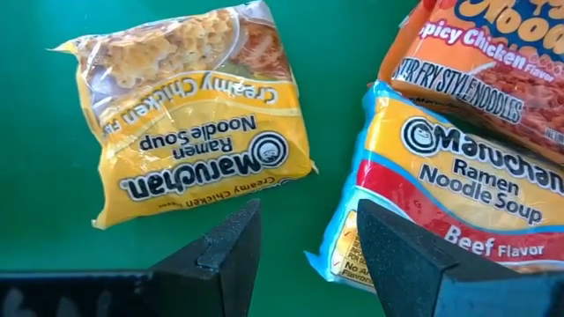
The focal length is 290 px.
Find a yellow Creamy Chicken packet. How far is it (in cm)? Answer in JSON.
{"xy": [198, 115], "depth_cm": 16.3}
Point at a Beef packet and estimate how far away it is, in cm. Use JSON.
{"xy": [441, 194], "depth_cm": 14.4}
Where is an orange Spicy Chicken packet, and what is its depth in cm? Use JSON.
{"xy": [493, 53], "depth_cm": 15.2}
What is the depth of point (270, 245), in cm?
18.5
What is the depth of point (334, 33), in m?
0.199
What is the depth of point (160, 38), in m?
0.161
